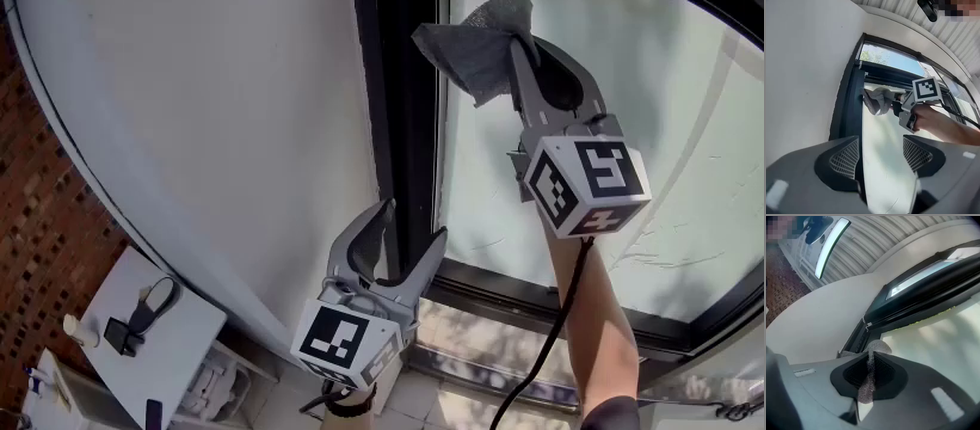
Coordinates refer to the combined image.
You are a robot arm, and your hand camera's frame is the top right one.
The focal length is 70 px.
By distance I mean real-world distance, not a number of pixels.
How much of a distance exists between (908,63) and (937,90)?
0.853m

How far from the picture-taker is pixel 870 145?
30.1cm

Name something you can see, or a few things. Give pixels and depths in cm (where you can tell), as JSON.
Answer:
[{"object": "glass", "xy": [887, 170]}, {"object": "cloth", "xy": [876, 99], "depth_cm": 26.5}]

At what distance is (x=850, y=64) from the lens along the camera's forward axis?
33.8cm

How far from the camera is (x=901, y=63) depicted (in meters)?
0.718

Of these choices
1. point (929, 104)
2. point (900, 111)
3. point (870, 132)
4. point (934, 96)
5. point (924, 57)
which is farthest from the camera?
point (924, 57)

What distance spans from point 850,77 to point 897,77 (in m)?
0.278

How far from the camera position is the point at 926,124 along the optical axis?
17.2 centimetres

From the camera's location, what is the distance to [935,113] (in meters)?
0.158

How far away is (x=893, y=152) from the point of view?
30.6 cm

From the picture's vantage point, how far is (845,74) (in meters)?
0.304

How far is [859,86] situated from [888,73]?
0.641 feet

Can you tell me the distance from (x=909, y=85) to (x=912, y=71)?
389mm

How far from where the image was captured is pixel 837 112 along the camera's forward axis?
23.1 cm

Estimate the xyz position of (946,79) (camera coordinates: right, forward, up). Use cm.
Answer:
(171.9, 115.6, 60.9)

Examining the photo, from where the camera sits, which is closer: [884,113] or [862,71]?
[884,113]

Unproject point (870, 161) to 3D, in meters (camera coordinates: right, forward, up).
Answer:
(-0.015, 0.271, -0.223)

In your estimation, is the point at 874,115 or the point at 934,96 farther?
the point at 874,115
